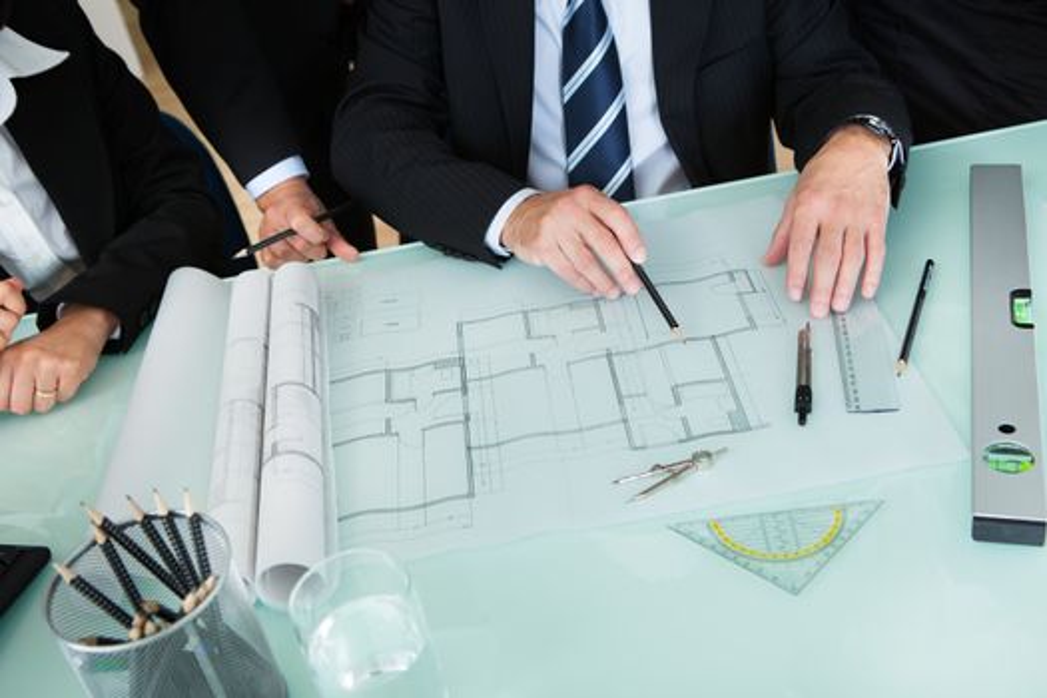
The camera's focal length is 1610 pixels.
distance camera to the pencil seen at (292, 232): 1.9 m
